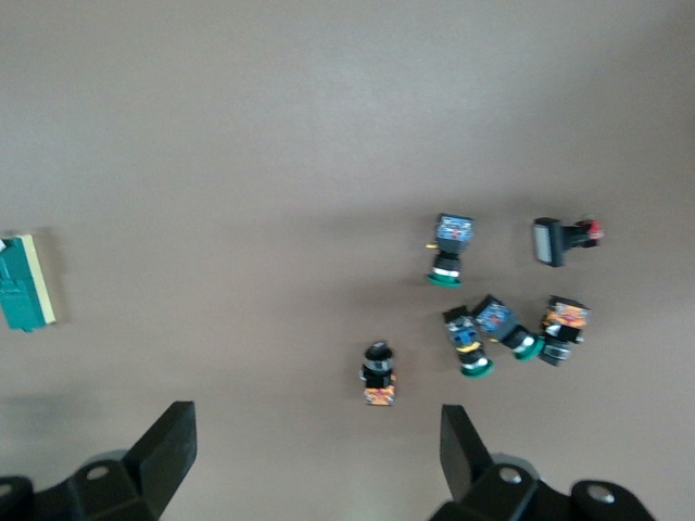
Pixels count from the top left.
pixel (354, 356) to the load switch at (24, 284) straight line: 423 millimetres
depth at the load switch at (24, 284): 520 millimetres
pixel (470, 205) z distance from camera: 469 millimetres
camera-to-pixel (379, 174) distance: 470 millimetres
